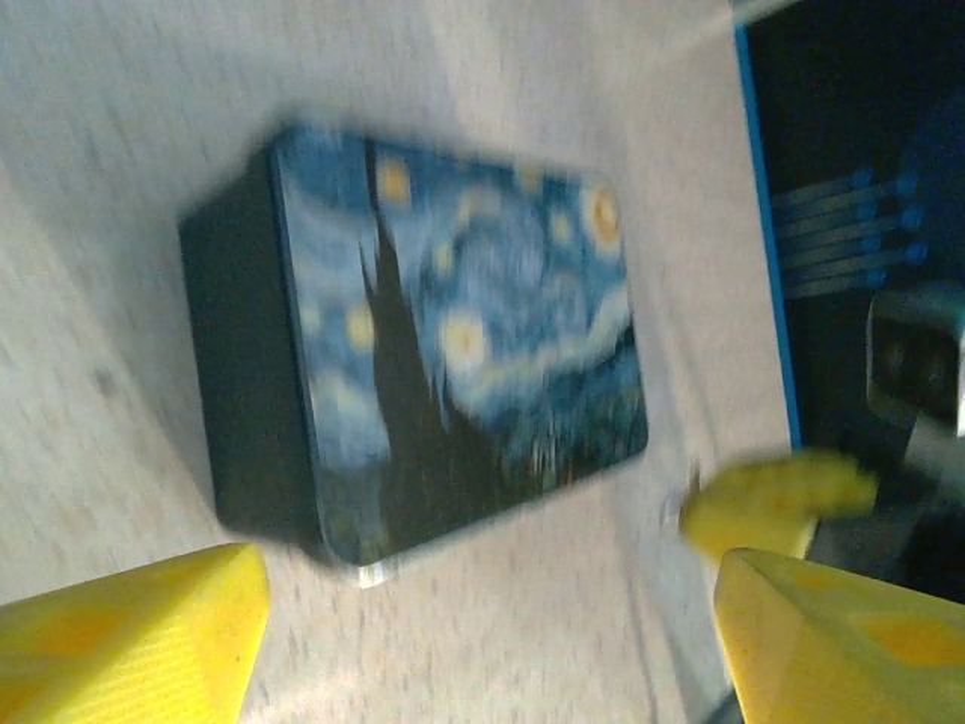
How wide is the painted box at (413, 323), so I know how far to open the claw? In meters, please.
0.121 m
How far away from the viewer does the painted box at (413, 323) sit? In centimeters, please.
17.9 cm
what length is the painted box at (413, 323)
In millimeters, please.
180 mm
